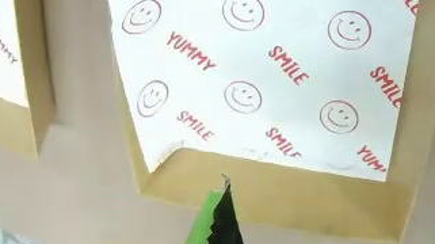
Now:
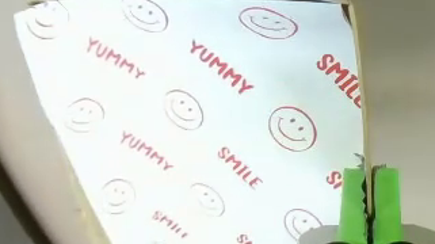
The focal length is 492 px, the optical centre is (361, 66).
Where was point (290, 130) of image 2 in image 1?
moved
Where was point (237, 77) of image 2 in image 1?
moved
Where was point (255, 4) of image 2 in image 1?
moved
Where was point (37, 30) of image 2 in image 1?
moved
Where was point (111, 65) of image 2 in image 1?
moved
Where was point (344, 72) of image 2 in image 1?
moved
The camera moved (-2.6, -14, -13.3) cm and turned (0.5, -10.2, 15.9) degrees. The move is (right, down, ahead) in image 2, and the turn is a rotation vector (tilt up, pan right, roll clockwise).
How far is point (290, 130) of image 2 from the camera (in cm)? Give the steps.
In image 1: it moved, so can't triangulate
Depth by eye ≈ 15.5 cm
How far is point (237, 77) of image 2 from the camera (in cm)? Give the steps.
In image 1: it moved, so can't triangulate
Depth by eye ≈ 15.0 cm
